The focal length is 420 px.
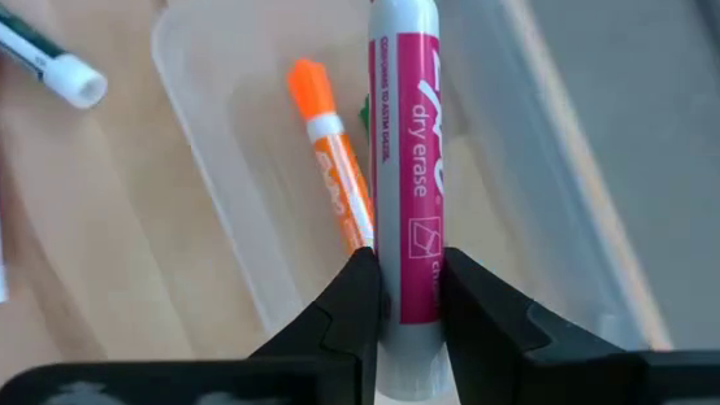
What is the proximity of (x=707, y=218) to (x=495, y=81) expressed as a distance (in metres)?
0.14

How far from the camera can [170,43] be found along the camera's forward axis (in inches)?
8.24

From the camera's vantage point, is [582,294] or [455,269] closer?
[455,269]

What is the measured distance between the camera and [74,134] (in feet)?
0.67

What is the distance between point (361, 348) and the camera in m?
0.06

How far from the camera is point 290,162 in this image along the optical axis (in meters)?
0.21

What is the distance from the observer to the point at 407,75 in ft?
0.31

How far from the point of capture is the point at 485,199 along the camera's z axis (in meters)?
0.21

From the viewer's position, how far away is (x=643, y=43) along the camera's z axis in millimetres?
228

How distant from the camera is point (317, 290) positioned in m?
0.21

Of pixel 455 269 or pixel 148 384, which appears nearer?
pixel 148 384

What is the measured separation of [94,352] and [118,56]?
0.14 m

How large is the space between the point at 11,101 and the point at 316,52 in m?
0.14

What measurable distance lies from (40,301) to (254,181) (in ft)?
0.36

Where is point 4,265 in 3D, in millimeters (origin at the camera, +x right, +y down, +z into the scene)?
(-162, 29, 197)

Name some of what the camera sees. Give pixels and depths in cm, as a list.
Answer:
- orange marker (330, 164): 19.6 cm
- pink dry-erase marker (406, 164): 9.5 cm

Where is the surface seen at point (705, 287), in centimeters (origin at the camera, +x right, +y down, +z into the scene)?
(18.8, 4.6, 22.2)

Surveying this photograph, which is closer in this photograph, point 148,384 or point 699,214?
point 148,384
